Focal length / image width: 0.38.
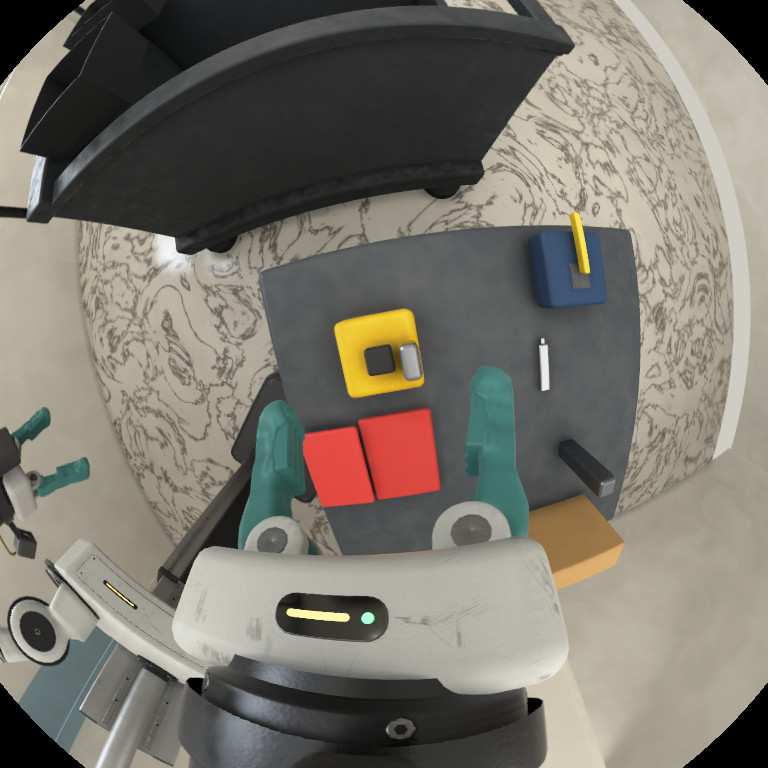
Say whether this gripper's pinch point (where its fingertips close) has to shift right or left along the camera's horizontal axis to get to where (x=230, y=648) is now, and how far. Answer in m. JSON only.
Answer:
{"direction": "left", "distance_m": 0.025}

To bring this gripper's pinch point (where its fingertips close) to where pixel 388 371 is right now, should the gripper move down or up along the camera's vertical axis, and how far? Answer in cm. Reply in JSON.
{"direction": "up", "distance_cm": 2.2}

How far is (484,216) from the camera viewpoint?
3.410 feet

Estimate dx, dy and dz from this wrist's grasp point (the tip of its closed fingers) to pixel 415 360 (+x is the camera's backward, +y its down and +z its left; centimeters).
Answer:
(-17.0, -3.2, -3.2)

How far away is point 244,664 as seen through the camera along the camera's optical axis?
26 mm

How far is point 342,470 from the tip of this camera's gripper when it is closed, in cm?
31.2

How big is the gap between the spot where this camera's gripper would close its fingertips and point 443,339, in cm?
27.3

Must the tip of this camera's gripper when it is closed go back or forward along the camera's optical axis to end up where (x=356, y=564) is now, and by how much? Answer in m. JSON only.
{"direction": "back", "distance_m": 0.079}

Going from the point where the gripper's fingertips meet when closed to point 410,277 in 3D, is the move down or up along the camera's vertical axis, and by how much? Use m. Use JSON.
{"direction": "up", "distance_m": 0.144}

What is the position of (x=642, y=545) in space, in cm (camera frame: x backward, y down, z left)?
(-114.3, 103.1, -165.0)

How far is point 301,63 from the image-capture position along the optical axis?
274 mm

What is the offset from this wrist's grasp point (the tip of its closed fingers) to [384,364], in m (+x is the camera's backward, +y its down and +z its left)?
(-0.183, -0.029, -0.001)

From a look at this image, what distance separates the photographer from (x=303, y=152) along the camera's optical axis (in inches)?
24.04

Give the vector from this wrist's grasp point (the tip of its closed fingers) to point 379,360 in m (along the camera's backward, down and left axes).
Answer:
(-0.182, -0.033, 0.004)

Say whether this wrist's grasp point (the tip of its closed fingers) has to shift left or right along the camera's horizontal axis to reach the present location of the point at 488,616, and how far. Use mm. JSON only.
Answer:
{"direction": "right", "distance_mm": 16}

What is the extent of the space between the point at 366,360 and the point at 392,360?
0.027m

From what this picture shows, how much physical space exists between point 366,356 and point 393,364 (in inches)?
1.16

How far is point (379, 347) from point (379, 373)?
28 millimetres

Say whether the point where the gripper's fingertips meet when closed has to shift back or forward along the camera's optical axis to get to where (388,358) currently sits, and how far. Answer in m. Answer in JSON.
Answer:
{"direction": "forward", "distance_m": 0.182}

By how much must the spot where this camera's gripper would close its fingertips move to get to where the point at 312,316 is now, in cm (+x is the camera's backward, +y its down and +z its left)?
(-24.7, -9.7, 9.3)
